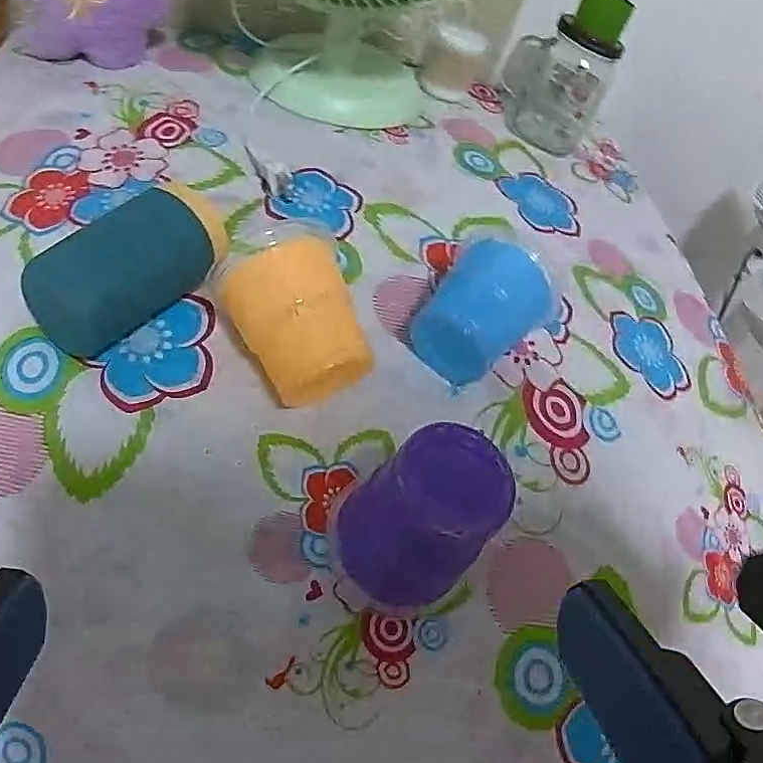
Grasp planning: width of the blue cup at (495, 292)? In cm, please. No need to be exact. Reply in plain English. I'd say 6 centimetres.
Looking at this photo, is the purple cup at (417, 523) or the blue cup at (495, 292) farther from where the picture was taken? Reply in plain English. The blue cup lies farther out.
